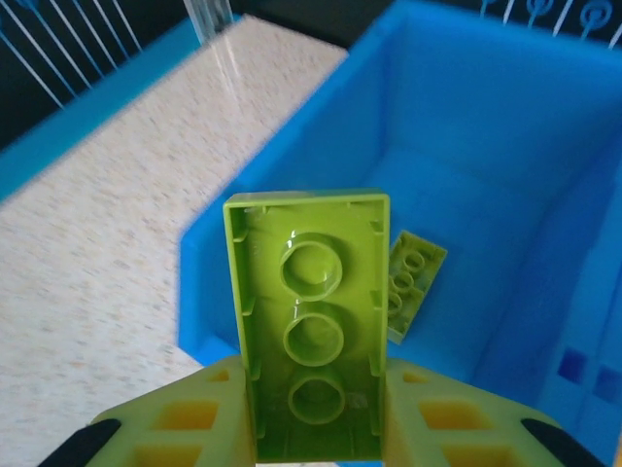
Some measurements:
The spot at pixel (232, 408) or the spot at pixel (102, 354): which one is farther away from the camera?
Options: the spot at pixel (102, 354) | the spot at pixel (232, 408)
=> the spot at pixel (102, 354)
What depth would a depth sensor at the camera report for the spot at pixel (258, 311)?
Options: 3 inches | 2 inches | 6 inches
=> 3 inches
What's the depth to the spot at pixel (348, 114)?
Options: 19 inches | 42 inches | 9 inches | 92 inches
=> 9 inches
